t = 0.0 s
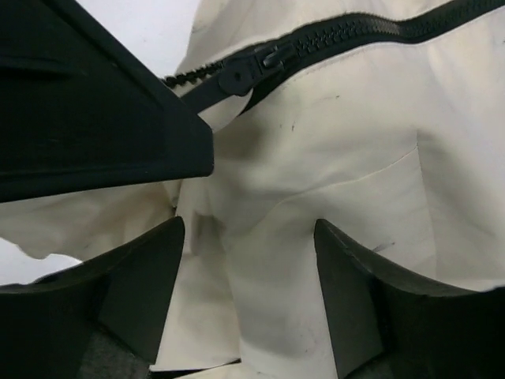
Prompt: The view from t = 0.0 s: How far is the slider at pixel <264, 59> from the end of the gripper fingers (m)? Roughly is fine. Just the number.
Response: 0.07

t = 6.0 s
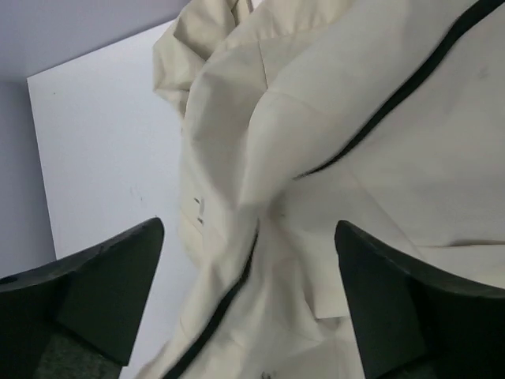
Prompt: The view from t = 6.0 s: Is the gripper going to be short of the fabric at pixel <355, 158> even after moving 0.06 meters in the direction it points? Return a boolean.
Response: true

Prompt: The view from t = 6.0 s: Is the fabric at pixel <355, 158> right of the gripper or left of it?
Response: right

